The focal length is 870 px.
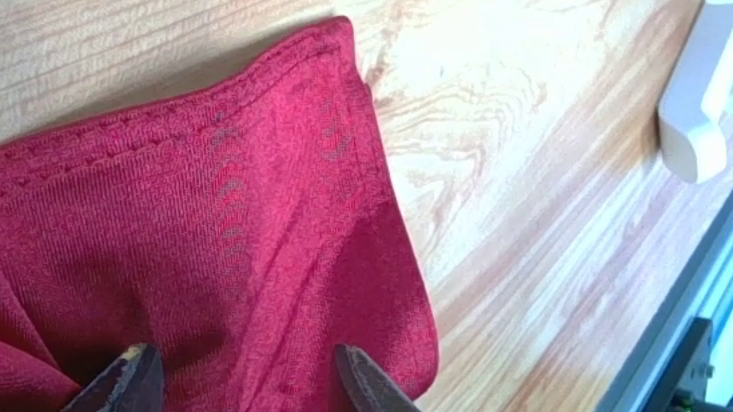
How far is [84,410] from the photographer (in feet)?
0.347

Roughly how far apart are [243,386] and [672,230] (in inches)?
14.83

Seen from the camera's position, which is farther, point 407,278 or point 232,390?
point 407,278

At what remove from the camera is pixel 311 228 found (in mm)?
184

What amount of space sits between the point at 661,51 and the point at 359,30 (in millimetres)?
258

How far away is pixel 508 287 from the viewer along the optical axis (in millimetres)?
298

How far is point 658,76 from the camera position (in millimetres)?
422

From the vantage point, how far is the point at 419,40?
0.723 ft

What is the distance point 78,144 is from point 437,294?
14.3 centimetres

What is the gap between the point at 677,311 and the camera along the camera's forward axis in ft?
1.760

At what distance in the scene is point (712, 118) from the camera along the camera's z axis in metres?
0.432

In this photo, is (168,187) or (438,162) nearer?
(168,187)

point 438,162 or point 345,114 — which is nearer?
point 345,114

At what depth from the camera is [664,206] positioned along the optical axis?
1.531 feet

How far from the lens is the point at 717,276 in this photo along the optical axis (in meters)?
0.616

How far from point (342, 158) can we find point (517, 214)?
119 millimetres

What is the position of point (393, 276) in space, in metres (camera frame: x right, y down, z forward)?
(0.006, 0.017, 0.211)

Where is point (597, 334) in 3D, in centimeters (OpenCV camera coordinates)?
(10.1, 5.8, 40.1)

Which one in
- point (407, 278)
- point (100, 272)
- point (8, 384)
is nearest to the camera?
point (8, 384)

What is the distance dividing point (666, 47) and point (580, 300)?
0.434ft

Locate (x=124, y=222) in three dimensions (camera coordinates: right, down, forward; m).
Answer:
(-0.039, 0.003, 0.136)

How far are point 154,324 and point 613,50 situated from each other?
261 mm

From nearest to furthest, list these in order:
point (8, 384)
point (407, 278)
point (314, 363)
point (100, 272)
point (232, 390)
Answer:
point (8, 384)
point (100, 272)
point (232, 390)
point (314, 363)
point (407, 278)
